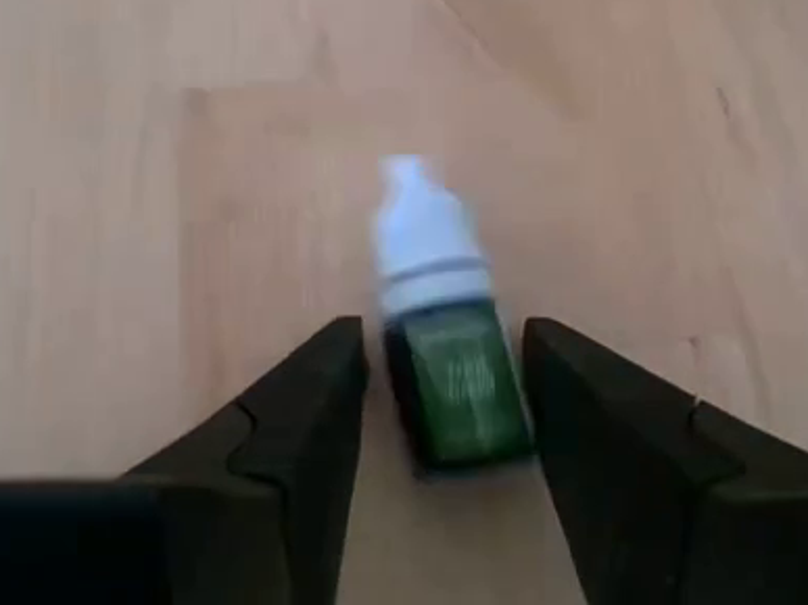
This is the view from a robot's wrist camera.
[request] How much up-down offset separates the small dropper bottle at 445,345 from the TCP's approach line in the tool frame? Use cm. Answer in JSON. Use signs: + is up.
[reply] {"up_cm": 0.7}
